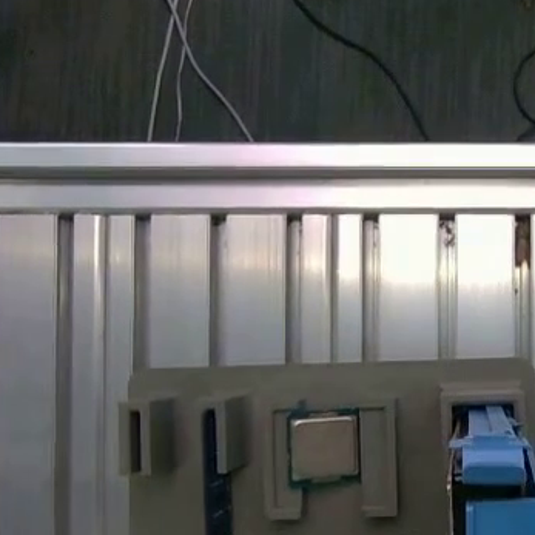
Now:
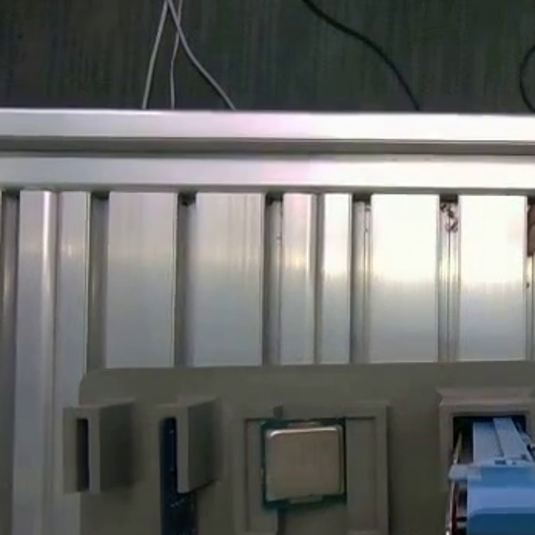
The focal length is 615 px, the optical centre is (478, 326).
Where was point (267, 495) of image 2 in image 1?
[292, 476]
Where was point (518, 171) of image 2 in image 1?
[507, 193]
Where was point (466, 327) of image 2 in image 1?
[462, 330]
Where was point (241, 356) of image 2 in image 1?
[267, 357]
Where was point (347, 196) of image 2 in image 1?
[358, 216]
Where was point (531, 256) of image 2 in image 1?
[518, 267]
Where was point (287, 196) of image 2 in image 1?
[306, 217]
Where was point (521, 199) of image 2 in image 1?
[510, 217]
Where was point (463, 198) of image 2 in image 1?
[459, 216]
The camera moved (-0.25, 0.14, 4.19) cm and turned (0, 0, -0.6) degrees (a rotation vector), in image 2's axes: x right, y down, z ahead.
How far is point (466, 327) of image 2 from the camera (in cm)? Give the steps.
In image 1: (462, 330)
Lens distortion: small
Without the rotation = (462, 330) rotated by (0, 0, 0.6) degrees = (462, 330)
Disparity in x = 462 - 466 = -4 px, too small to triangulate
Depth ≈ 27.8 cm
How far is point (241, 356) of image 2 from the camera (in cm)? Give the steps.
In image 1: (267, 357)
Lens distortion: small
Without the rotation = (267, 357) rotated by (0, 0, 0.6) degrees = (267, 355)
Disparity in x = 267 - 241 = 26 px
Pixels from centre = 267 - 478 = -211 px
Depth = (focal length × move right - pixels from centre × move ahead) / disparity = (615 × (-0.25) - (-211) × 4.19) / 26 = (-153.75 - (-884.09)) / 26 = 730.34 / 26 = 28.1 cm
